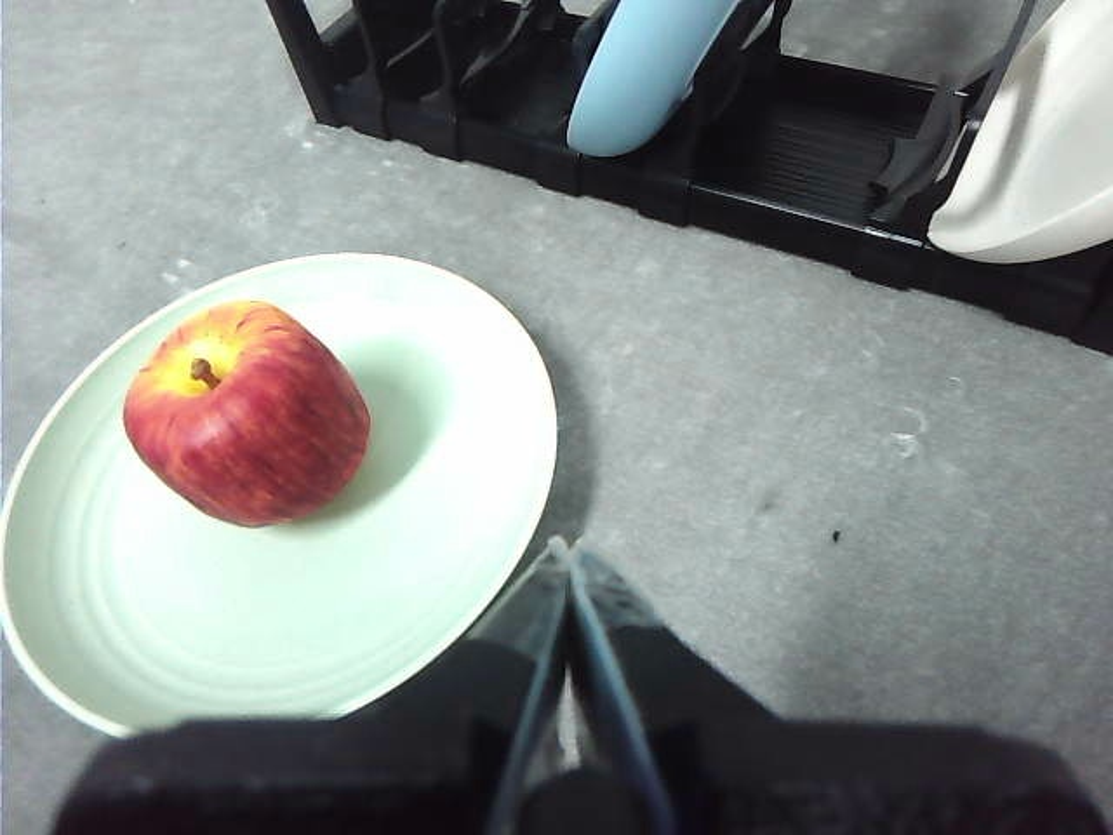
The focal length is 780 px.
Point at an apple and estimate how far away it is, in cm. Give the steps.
Position in the image: (249, 414)
Endpoints: (167, 337), (330, 500)
Span in the image = sqrt((330 - 167)^2 + (500 - 337)^2) = 231 px
Real span: about 7.4 cm
Distance = focal length * real span / span in the image = 780 * 7.4 / 231 = 25.0 cm
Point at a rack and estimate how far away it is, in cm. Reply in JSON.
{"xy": [783, 167], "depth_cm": 36.4}
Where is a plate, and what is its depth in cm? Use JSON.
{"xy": [416, 522], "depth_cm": 28.0}
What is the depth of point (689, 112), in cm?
32.2
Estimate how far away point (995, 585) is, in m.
0.251
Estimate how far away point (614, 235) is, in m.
0.358
